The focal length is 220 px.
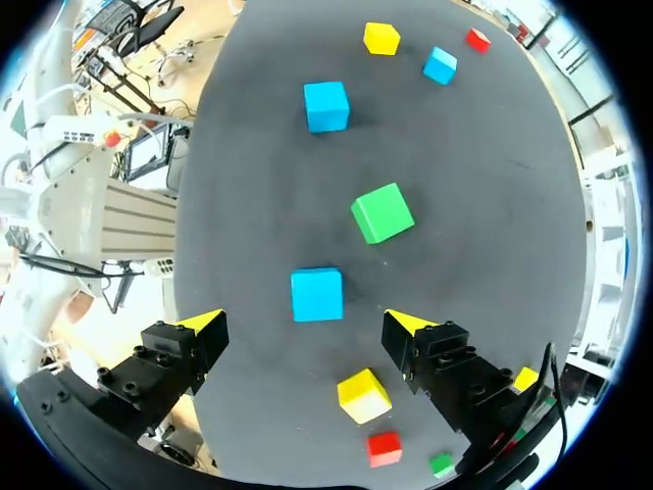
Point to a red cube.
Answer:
[384,447]

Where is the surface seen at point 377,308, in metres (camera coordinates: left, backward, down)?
(-0.048, -0.152, 0.053)

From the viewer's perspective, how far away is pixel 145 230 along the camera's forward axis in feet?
1.267

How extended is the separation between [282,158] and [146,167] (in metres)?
0.772

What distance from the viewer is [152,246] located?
1.357 feet

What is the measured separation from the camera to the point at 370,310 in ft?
0.498

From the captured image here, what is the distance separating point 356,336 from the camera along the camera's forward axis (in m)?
0.151

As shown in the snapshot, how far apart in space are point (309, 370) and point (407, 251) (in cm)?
12.2

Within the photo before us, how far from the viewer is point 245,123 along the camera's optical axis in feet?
0.537

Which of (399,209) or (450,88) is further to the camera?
(450,88)

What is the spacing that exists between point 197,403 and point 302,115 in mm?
303

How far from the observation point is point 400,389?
0.146m

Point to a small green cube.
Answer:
(441, 464)

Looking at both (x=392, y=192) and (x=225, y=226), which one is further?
(x=225, y=226)

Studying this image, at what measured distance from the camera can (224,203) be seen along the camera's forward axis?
0.161 metres

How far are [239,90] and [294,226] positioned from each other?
14.8cm

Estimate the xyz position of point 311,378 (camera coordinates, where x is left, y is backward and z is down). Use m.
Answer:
(0.001, -0.151, 0.115)

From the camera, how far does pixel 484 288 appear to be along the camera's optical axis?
147mm
